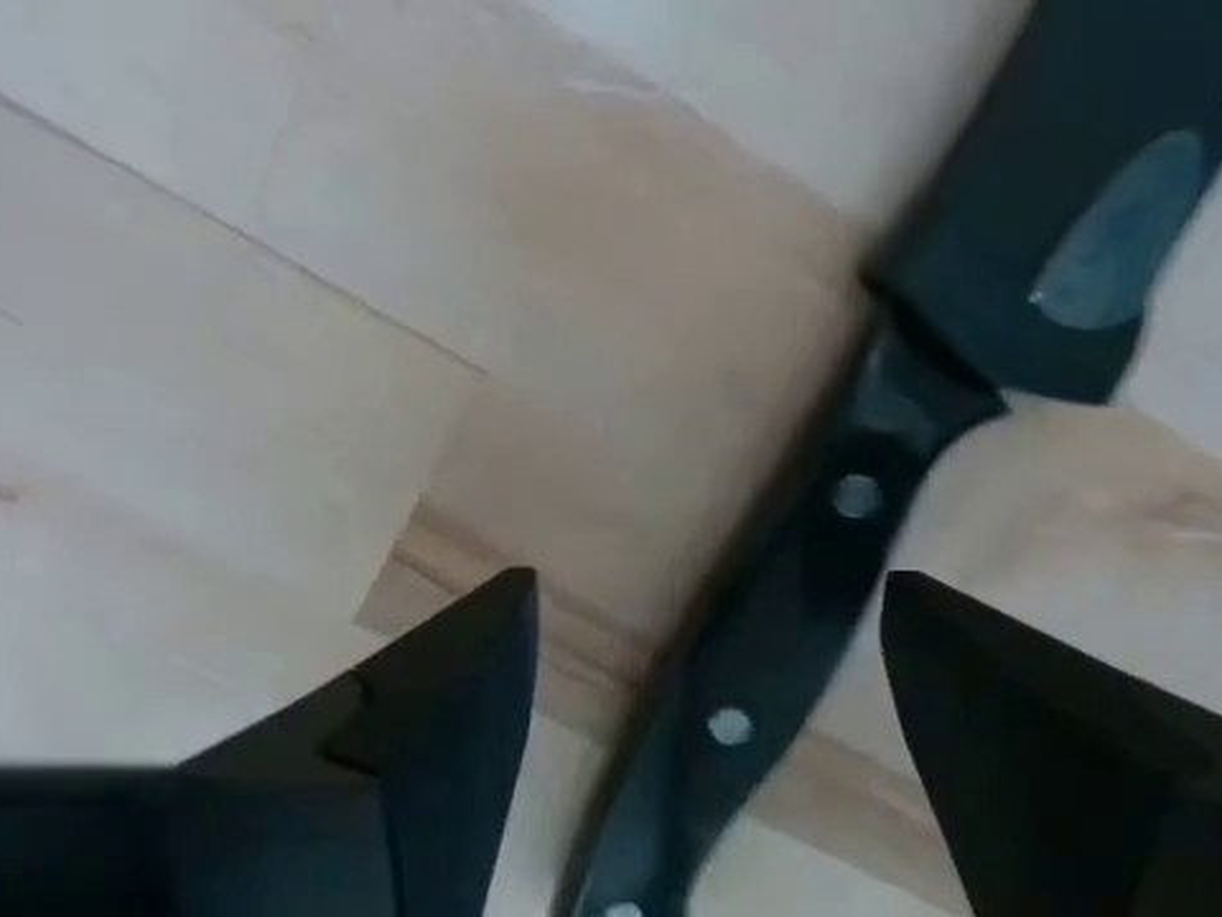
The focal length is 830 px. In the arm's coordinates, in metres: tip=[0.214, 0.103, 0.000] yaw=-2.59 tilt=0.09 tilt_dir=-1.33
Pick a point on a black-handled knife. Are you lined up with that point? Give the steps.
Black-handled knife: pixel (841, 551)
Going straight down, the gripper lands at: (707, 560)
Gap right in the image ≈ 0.018 m
Gap up in the image ≈ 0.004 m
Image right, in the arm's axes = (cos(yaw), sin(yaw)) = (cos(-2.59), sin(-2.59)) = (-0.852, -0.524)
Image up, in the arm's axes = (-sin(yaw), cos(yaw)) = (0.524, -0.852)
Move = gap right · image right + gap up · image up = 0.018 · (-0.852, -0.524) + 0.004 · (0.524, -0.852) = (-0.013, -0.013) m
New position = tip + move = (0.214, 0.103) + (-0.013, -0.013) = (0.201, 0.090) m
Length of the move = √((-0.013)² + (-0.013)²) = 0.018 m
Lined up (within 0.02 m)? 0.018 < 0.02, so yes
